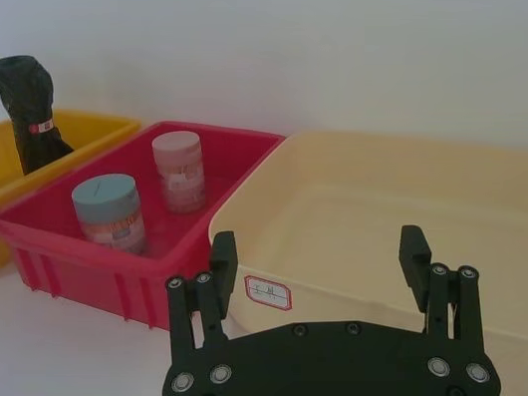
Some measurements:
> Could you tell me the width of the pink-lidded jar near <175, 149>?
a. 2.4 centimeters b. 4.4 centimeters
b.
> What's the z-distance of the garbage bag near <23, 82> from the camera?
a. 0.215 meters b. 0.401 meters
b.
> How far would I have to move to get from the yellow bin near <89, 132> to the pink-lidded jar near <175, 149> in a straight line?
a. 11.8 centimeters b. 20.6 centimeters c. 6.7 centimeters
b.
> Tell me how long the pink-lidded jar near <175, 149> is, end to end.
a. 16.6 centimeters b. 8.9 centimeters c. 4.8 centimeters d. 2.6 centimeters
b.
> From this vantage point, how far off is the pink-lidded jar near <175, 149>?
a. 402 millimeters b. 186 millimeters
a.
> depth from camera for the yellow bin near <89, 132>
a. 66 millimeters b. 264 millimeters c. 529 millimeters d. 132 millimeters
c.
